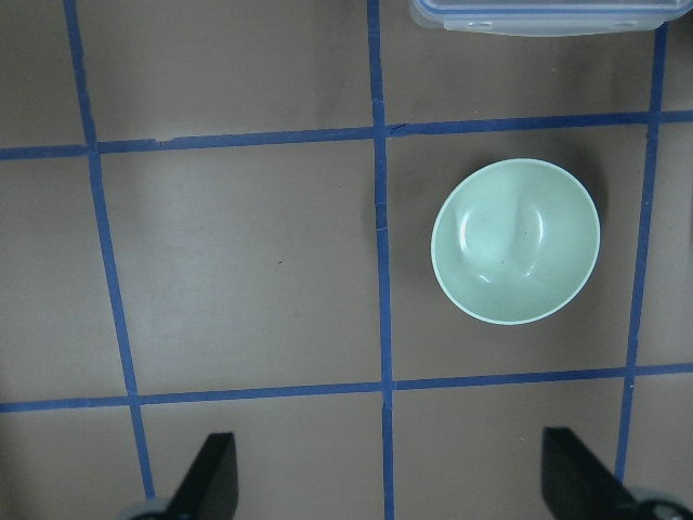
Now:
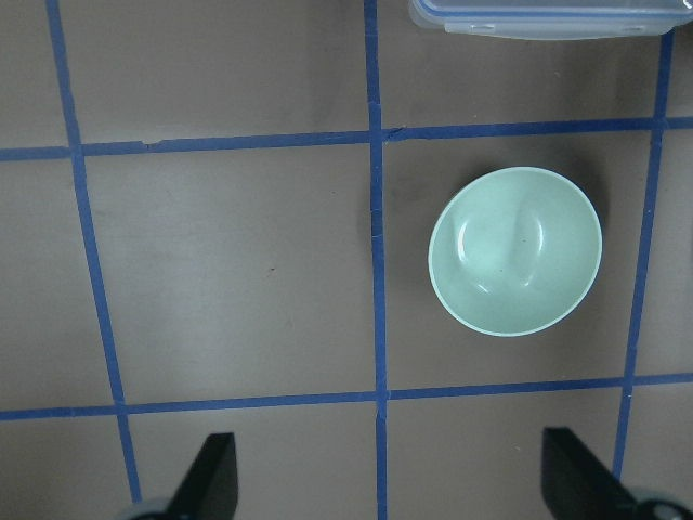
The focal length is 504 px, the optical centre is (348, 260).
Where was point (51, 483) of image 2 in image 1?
[66, 473]
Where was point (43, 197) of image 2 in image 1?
[61, 194]
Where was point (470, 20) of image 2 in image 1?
[468, 17]
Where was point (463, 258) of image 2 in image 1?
[466, 249]
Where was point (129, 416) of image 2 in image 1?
[142, 406]
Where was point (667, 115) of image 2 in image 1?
[663, 109]
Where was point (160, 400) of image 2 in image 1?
[172, 391]
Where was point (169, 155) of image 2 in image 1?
[181, 152]
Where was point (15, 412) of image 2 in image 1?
[32, 403]
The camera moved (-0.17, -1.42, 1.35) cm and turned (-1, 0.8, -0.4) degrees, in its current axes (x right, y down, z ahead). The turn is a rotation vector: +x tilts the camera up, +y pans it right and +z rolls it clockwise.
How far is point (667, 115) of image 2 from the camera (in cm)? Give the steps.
Same point in image 1: (663, 109)
Lens distortion: small
With the camera's turn undone = (663, 109) rotated by (1, -0.8, 0.4) degrees = (656, 103)
Disparity in y = 103 − 115 = -12 px
Pixels from centre = 103 − 260 = -157 px
Depth = (focal length × move down − pixels from centre × move ahead) / disparity = (504 × (-1.42) − (-157) × 1.35) / (-12) = (-715.68 − (-211.95)) / (-12) = -503.73 / (-12) = 42.0 cm
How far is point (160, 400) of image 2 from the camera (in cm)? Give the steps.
Same point in image 1: (172, 391)
Lens distortion: small
With the camera's turn undone = (172, 391) rotated by (1, -0.8, 0.4) degrees = (164, 381)
Disparity in y = 381 − 400 = -19 px
Pixels from centre = 381 − 260 = 121 px
Depth = (focal length × move down − pixels from centre × move ahead) / disparity = (504 × (-1.42) − 121 × 1.35) / (-19) = (-715.68 − 163.35) / (-19) = -879.03 / (-19) = 46.3 cm
